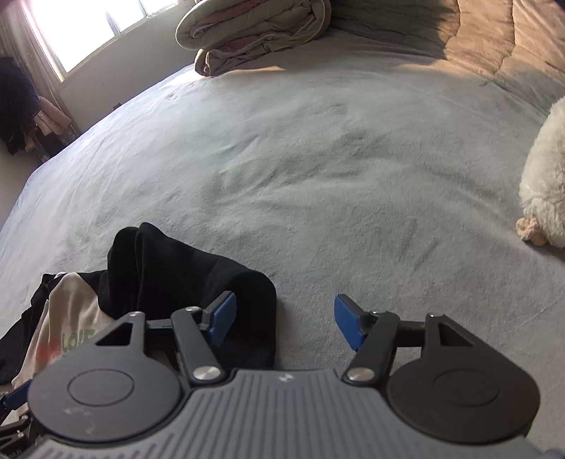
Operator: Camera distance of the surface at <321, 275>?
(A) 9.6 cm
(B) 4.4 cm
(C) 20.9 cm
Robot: (C) 20.9 cm
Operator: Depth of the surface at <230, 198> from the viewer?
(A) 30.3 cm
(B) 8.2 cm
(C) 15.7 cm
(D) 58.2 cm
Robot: (A) 30.3 cm
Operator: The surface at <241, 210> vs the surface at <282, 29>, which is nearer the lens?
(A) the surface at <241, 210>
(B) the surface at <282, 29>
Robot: (A) the surface at <241, 210>
